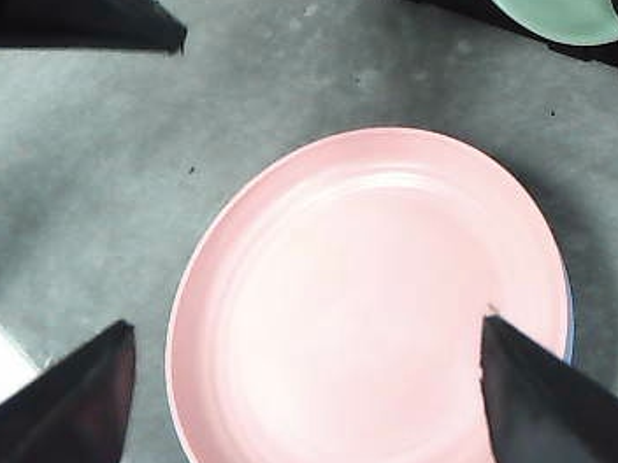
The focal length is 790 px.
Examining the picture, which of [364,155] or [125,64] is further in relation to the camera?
[125,64]

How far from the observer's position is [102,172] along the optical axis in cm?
55.1

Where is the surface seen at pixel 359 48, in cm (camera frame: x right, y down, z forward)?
(3.2, -11.7, 49.7)

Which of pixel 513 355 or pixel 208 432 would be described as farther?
pixel 208 432

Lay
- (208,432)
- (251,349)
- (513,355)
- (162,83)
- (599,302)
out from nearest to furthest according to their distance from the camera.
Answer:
(513,355), (599,302), (208,432), (251,349), (162,83)

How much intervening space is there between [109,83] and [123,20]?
12.19 inches

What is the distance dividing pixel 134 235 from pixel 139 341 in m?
0.074

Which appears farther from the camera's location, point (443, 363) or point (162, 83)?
point (162, 83)

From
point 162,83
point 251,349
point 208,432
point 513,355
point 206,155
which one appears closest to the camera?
point 513,355

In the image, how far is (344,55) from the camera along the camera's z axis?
49.9 centimetres

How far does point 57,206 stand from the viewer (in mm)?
556

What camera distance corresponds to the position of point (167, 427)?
43.5 cm

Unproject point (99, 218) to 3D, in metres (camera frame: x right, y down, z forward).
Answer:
(-0.141, -0.009, 0.531)

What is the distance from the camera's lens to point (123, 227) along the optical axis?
0.516 meters

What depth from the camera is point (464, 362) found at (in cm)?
37.0

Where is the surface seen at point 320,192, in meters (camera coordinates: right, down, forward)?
(0.006, -0.022, 0.434)

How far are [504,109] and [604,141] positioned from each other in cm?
5.7

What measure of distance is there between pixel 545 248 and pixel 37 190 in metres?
0.373

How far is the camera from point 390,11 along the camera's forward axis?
49.9cm

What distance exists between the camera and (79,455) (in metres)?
0.102

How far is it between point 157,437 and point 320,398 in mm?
101

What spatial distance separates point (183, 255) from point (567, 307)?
238 mm

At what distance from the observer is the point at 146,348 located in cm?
46.5
